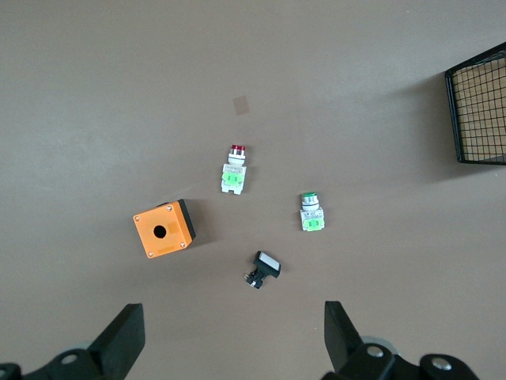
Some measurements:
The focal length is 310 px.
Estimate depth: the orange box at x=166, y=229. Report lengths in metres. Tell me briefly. Measured from the camera, the orange box at x=166, y=229 is 0.497 metres away.
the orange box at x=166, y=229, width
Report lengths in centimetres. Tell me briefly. The width of the orange box at x=166, y=229 is 8.5 centimetres.
